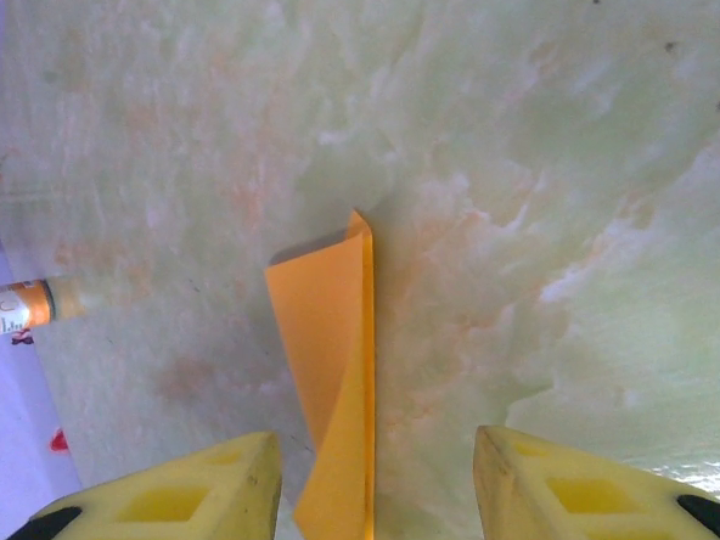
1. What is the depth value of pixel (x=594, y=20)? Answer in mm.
roughly 122mm
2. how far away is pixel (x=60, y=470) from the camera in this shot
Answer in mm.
roughly 697mm
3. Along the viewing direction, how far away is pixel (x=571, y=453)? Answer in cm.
roughly 7.7cm
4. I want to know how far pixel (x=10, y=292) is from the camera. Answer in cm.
roughly 52.4cm
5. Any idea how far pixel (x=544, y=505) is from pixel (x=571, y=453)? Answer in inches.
roughly 0.7in
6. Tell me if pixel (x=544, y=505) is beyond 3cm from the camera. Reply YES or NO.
YES
